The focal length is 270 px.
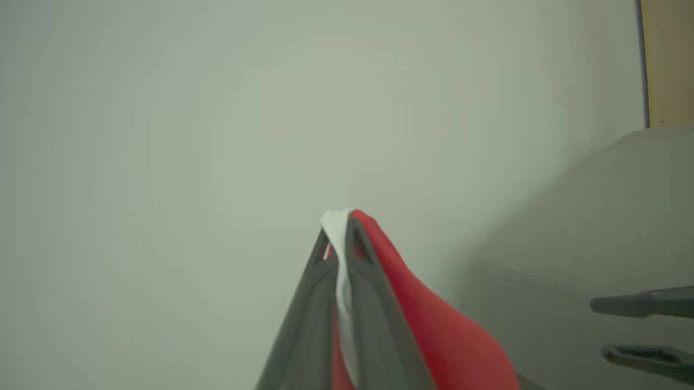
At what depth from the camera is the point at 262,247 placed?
0.437m

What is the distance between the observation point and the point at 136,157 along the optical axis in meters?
0.344

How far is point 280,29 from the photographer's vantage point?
0.412 metres

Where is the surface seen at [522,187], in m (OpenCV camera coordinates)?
(0.513, -0.059, 0.771)

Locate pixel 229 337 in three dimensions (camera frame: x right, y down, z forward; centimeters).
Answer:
(-19.8, 21.6, 42.4)

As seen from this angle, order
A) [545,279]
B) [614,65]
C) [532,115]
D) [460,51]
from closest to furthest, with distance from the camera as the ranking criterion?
[545,279] < [460,51] < [532,115] < [614,65]

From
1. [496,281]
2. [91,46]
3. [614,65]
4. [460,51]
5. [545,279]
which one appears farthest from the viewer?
[614,65]

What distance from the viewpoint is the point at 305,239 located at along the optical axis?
0.472m

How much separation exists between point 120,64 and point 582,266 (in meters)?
0.706

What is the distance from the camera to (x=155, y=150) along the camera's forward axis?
35.4 centimetres

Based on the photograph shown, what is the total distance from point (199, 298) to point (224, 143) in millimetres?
242

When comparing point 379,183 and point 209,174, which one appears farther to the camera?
point 379,183

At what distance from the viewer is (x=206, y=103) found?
37.7 centimetres

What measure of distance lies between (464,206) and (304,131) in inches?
17.42

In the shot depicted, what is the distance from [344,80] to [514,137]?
53.9cm

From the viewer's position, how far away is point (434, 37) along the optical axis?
560 millimetres

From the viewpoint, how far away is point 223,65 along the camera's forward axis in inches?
15.02

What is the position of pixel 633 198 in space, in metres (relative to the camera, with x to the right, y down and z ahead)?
(0.529, -0.016, 0.465)

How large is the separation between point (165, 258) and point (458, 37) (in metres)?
0.730

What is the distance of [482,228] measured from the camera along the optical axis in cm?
70.8

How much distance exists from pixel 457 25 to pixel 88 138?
721mm

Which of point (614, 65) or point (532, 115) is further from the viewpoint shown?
point (614, 65)

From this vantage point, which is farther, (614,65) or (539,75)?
(614,65)
